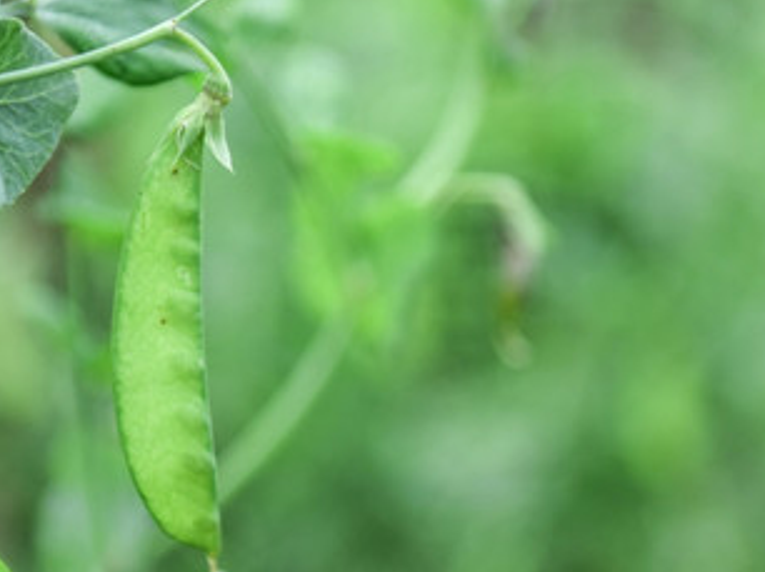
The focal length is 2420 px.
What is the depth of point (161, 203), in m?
0.363
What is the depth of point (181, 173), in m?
0.363
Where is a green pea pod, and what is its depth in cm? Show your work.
Pixel: (168, 343)
Edge pixels: (173, 123), (173, 538)
Apparent size = 538 - 123 = 415 px
True size ≈ 6.4 cm
Distance from the camera = focal length · true size / apparent size = 2420 · 6.4 / 415 = 37.3 cm
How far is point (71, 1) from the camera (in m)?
0.401
